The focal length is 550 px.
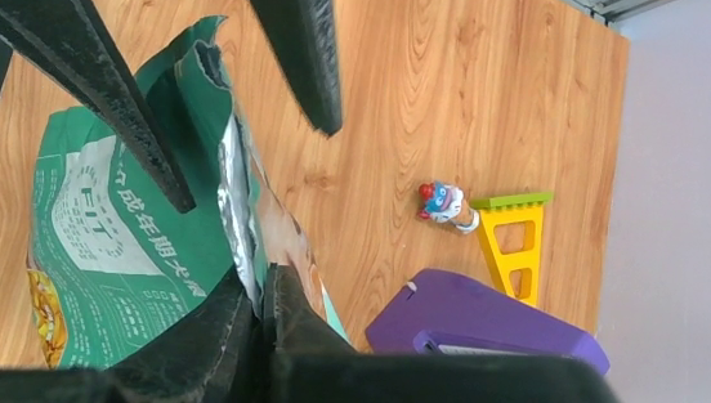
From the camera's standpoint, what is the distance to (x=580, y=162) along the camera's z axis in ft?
2.426

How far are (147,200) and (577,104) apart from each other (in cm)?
68.2

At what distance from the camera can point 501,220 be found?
0.639 meters

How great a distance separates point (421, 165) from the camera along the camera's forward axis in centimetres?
60.6

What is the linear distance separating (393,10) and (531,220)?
0.285 m

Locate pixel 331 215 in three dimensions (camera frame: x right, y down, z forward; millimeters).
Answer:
(-25, 14, 543)

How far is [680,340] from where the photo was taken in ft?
2.132

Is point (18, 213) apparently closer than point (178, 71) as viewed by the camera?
No

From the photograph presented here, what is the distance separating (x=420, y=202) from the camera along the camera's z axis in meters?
0.601

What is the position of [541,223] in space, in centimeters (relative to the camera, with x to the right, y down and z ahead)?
(21.9, 2.6, 69.2)

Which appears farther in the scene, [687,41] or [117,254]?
[687,41]

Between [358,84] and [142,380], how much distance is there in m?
0.523

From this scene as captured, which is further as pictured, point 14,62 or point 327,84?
point 14,62

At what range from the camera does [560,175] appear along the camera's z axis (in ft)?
2.358

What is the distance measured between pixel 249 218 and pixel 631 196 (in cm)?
72.8

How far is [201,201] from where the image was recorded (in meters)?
0.146

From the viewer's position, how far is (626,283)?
2.357 ft

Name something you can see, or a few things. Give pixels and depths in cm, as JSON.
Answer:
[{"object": "bag", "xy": [112, 243], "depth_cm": 19.0}]
